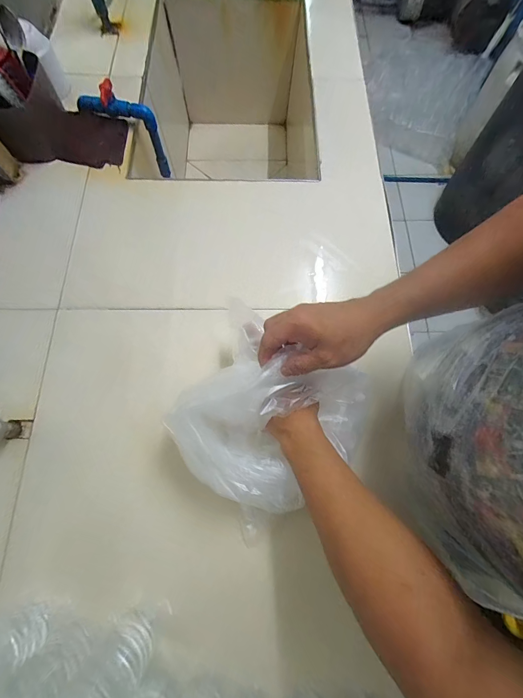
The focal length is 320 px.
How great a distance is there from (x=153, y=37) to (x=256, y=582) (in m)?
1.500

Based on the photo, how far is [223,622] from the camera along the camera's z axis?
1.448ft

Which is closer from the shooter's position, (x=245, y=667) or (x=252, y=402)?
(x=252, y=402)

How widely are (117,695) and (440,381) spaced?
0.465m

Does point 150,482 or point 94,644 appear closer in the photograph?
point 94,644

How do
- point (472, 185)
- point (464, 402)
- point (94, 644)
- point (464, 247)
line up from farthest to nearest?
point (472, 185) → point (94, 644) → point (464, 247) → point (464, 402)

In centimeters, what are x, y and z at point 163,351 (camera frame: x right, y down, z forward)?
(-17.5, 0.4, 56.3)

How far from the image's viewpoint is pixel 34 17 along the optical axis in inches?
30.94

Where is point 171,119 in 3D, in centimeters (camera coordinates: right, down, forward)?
(-35.4, -89.8, 124.1)

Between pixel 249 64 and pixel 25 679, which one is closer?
pixel 25 679

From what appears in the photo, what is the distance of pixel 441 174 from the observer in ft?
6.692

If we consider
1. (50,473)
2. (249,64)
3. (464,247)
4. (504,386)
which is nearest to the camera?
(504,386)

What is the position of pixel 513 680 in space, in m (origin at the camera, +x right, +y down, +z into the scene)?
(0.152, 0.200, 0.191)

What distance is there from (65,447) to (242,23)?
4.257 feet

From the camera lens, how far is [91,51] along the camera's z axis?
0.813 metres

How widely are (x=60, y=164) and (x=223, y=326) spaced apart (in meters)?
0.510

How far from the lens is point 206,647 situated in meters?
0.413

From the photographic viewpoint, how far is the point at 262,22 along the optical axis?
38.63 inches

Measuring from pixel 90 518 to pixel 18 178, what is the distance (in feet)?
2.207

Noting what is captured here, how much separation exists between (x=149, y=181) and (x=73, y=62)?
1.642 ft

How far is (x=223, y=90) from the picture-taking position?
1.185 meters

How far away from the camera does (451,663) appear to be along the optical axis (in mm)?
204

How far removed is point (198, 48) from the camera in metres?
1.060
